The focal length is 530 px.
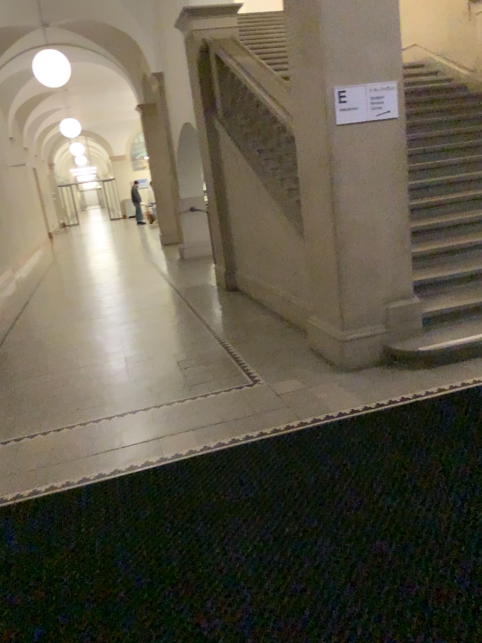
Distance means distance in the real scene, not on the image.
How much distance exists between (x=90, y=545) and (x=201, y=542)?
1.55ft

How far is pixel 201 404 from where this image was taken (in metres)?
3.45

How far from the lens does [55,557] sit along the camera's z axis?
2.16m

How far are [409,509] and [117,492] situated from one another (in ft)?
4.38

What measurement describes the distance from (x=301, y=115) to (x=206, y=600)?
9.10 ft

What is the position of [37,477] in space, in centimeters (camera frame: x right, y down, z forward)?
(-106, 86, 280)

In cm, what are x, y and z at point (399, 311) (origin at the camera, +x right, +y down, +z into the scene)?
(110, -2, 368)

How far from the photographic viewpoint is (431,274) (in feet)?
13.7

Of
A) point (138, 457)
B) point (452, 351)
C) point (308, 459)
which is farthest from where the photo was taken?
point (452, 351)

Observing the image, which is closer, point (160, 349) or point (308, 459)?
point (308, 459)

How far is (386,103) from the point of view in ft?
10.9

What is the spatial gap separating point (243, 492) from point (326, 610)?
77 cm

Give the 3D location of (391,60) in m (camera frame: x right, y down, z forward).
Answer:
(0.93, -1.56, 3.27)

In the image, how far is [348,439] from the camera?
2.77m

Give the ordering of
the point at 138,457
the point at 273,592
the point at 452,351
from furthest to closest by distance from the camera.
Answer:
the point at 452,351 > the point at 138,457 > the point at 273,592

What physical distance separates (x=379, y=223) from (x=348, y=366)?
981 mm

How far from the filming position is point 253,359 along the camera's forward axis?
13.7 feet

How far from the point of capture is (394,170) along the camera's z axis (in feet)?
11.4

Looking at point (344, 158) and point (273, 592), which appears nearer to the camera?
point (273, 592)

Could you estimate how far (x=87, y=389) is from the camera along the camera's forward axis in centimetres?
399

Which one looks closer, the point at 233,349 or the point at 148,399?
the point at 148,399

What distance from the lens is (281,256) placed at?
4934 millimetres

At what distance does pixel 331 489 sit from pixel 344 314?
1.49 metres
